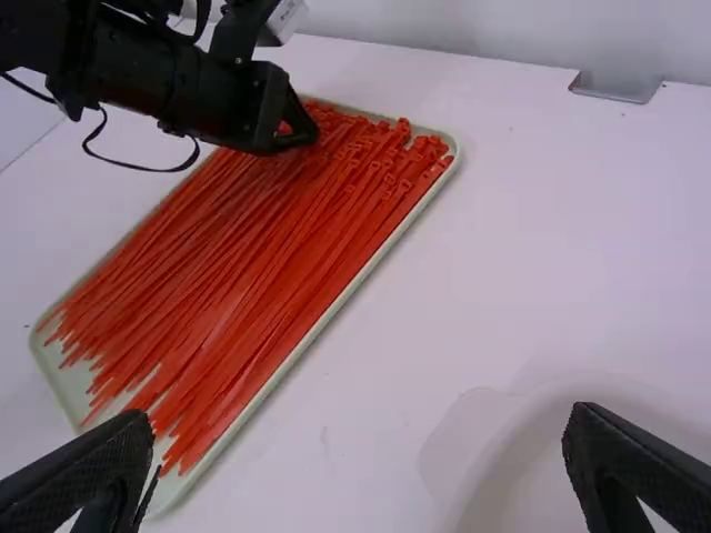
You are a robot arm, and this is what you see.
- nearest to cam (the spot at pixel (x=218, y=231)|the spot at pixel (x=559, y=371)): The spot at pixel (x=559, y=371)
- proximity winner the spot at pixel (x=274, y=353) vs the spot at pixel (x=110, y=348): The spot at pixel (x=274, y=353)
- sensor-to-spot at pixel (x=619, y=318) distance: 26cm
